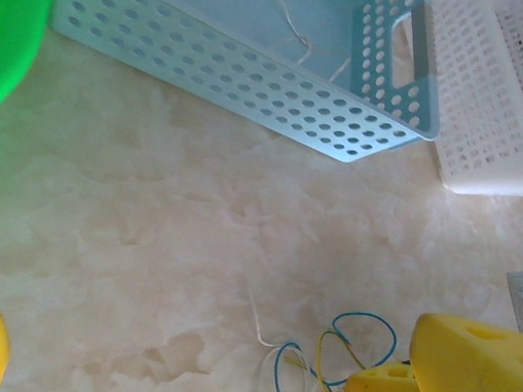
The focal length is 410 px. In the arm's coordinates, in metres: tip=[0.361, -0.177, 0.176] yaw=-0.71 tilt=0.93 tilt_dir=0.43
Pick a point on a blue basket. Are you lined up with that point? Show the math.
Blue basket: at (163, 4)
Spot straight below the gripper: (68, 332)
Error right in the picture ≈ 0.014 m
Error up in the picture ≈ 0.172 m
Picture right, in the arm's axes = (cos(yaw), sin(yaw)) = (cos(-0.71), sin(-0.71)) = (0.758, -0.652)
Picture up, in the arm's axes = (-sin(yaw), cos(yaw)) = (0.652, 0.758)
Move = error right × picture right + error up × picture up = 0.014 × (0.758, -0.652) + 0.172 × (0.652, 0.758) = (0.123, 0.121) m
Target = tip + move = (0.361, -0.177) + (0.123, 0.121) = (0.484, -0.056) m
Distance to move = √(0.123² + 0.121²) = 0.173 m
Lined up (within 0.02 m)? 0.173 ≥ 0.02, so no
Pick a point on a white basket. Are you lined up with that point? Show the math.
White basket: at (481, 158)
Spot straight below the gripper: (68, 332)
Error right in the picture ≈ 0.342 m
Error up in the picture ≈ 0.156 m
Picture right, in the arm's axes = (cos(yaw), sin(yaw)) = (cos(-0.71), sin(-0.71)) = (0.758, -0.652)
Picture up, in the arm's axes = (-sin(yaw), cos(yaw)) = (0.652, 0.758)
Move = error right × picture right + error up × picture up = 0.342 × (0.758, -0.652) + 0.156 × (0.652, 0.758) = (0.361, -0.105) m
Target = tip + move = (0.361, -0.177) + (0.361, -0.105) = (0.722, -0.282) m
Distance to move = √(0.361² + (-0.105)²) = 0.376 m
Lined up (within 0.02 m)? 0.376 ≥ 0.02, so no
